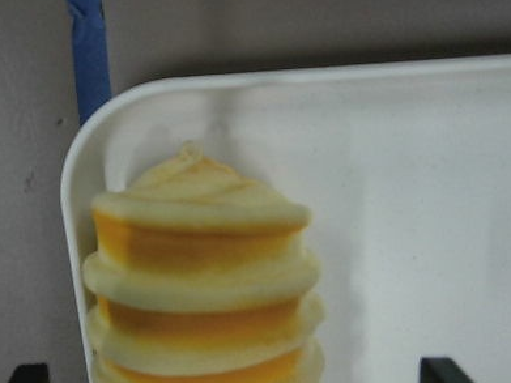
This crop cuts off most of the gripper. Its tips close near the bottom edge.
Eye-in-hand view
Prompt: Give the end-effector-frame move to the plate located at (446, 174), all three parts.
Response: right by 2.5 in, up by 2.0 in, forward by 0.9 in

